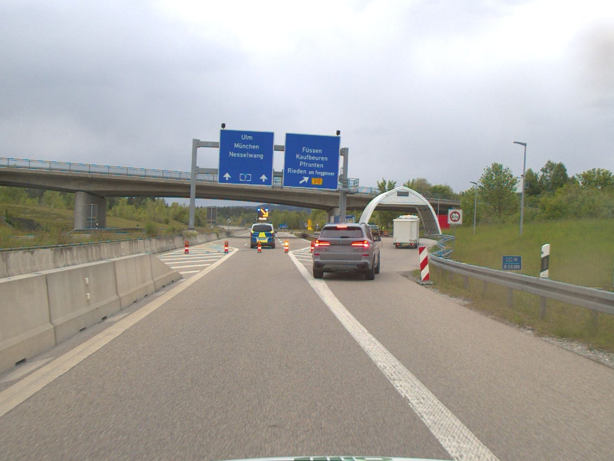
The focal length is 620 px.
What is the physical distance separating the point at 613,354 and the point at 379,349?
10.1 ft

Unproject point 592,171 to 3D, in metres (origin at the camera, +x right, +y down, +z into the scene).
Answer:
(35.19, -6.87, 76.05)

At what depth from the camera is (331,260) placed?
18945mm

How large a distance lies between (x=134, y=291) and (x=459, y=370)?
7.81 metres

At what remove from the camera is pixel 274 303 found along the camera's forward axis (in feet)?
42.8

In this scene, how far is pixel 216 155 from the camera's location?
5954 centimetres

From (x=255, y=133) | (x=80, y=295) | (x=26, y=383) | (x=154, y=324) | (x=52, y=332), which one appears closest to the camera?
(x=26, y=383)

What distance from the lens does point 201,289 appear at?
15.9m

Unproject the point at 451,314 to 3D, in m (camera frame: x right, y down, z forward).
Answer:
(2.75, 1.51, 11.75)

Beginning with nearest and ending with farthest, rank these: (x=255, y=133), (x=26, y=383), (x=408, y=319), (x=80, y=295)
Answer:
(x=26, y=383) < (x=80, y=295) < (x=408, y=319) < (x=255, y=133)

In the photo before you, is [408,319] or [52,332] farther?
[408,319]

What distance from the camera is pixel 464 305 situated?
1326cm

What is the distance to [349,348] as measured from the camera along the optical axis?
26.8ft

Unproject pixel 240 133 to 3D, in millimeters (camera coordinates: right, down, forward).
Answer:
(-6374, -8874, 59724)

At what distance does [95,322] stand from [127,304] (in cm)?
223

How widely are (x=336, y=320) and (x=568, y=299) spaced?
149 inches

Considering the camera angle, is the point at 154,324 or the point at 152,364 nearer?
the point at 152,364

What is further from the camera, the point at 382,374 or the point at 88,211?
the point at 88,211

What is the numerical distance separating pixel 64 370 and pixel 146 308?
5351 mm

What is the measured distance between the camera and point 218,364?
7.05 meters

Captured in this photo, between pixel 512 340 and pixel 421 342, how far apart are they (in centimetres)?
140

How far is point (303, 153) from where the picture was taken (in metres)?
60.1

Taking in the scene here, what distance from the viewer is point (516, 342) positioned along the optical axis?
868 centimetres
